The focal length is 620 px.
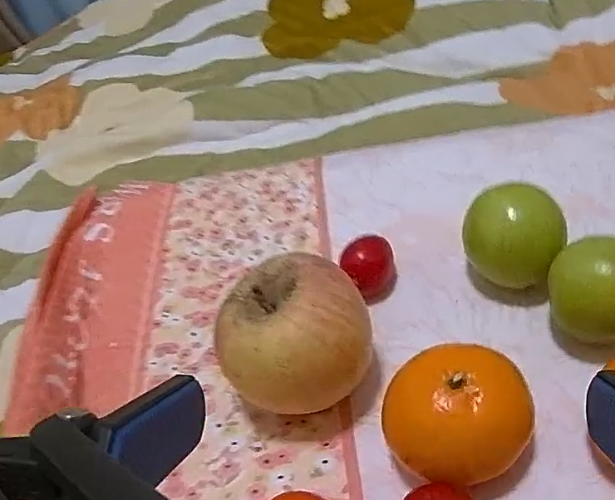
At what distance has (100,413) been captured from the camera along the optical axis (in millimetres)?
314

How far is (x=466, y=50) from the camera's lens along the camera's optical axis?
85.6cm

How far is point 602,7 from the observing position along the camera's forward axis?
0.85 m

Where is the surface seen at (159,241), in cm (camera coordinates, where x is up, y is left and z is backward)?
(0.6, 10.1, -41.2)

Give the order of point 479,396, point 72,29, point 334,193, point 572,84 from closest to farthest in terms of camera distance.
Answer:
point 479,396, point 334,193, point 572,84, point 72,29

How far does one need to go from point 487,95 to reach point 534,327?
0.55 meters

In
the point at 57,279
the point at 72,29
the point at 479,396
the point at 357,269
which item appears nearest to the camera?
the point at 479,396

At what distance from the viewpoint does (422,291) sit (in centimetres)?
33.3

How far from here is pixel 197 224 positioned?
41.7cm

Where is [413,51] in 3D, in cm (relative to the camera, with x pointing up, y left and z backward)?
(29.5, -15.2, -88.1)

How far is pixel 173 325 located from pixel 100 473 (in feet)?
0.90

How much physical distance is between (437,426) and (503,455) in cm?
2.9

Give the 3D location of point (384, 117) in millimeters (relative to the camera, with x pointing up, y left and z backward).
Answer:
(171, -97, -786)

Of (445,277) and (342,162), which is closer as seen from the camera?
(445,277)

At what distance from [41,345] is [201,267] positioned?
0.12 m

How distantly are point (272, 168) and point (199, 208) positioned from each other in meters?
0.06

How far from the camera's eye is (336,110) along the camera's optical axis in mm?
831

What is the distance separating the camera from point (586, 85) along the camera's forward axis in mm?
765

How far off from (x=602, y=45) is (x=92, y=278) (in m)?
0.78

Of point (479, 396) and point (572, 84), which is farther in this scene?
point (572, 84)

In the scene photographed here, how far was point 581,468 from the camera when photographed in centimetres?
23.8

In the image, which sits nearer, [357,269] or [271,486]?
[271,486]

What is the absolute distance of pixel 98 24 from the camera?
122.9cm
